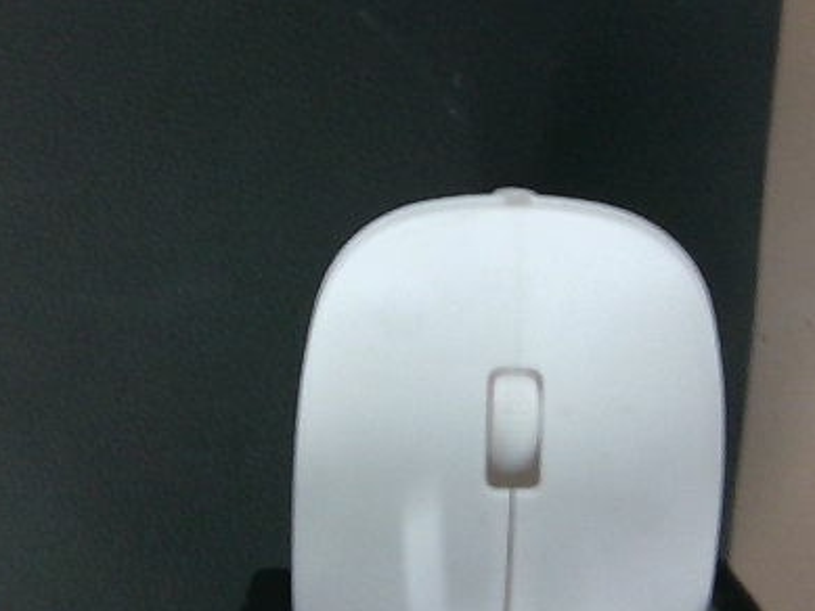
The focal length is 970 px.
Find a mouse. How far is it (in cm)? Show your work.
Location: (508, 473)
Edges: (294, 477), (721, 477)
Apparent size = 721 − 294 = 427 px
Physical size ≈ 5.9 cm
Depth = focal length × physical size / apparent size = 970 × 5.9 / 427 = 13.4 cm
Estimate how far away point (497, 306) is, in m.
0.128
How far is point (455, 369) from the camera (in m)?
0.129
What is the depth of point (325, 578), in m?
0.137
